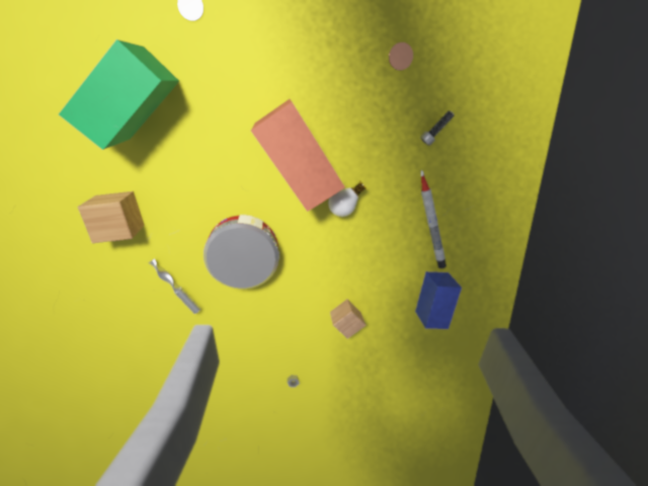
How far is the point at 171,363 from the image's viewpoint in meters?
0.497

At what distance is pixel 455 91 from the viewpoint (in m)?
0.390

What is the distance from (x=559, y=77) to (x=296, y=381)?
20.19 inches

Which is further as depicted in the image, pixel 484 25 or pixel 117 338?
pixel 117 338

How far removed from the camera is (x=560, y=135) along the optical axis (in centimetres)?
67.3

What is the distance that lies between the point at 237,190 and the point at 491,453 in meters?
1.088

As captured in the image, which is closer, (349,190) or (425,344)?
(349,190)

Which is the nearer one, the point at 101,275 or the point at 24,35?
the point at 24,35

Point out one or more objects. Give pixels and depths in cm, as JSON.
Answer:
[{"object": "cube", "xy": [111, 217], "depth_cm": 36.1}, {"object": "can", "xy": [241, 252], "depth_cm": 40.1}, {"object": "block", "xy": [297, 155], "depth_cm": 33.2}, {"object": "bolt", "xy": [436, 129], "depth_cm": 39.4}, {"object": "coin", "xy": [401, 56], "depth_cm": 36.7}, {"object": "bulb", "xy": [345, 199], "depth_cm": 39.6}]

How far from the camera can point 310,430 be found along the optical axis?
58.7cm

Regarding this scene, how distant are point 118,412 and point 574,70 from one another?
0.936 metres

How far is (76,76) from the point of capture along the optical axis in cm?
34.2

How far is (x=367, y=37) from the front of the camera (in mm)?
358

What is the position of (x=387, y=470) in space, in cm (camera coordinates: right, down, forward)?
(11.7, 42.1, 65.6)

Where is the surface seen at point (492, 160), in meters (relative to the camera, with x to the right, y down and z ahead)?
(0.204, -0.100, 0.429)

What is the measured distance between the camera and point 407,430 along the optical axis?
61.7 cm

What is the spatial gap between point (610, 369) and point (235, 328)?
63.4cm

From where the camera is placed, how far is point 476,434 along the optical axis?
0.645m
